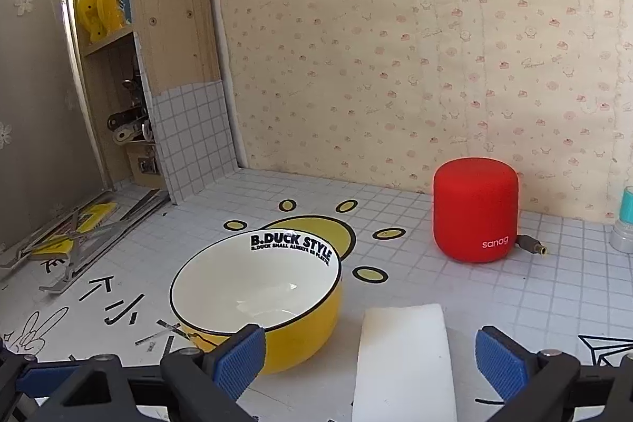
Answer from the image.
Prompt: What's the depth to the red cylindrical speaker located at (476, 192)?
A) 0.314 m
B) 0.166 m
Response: A

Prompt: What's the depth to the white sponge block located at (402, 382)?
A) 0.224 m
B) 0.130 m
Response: A

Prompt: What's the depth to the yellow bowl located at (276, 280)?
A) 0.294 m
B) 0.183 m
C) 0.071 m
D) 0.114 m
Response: A

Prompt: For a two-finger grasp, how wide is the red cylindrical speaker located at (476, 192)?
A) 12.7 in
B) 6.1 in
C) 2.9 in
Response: C

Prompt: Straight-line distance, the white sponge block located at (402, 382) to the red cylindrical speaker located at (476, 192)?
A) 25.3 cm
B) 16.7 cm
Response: B

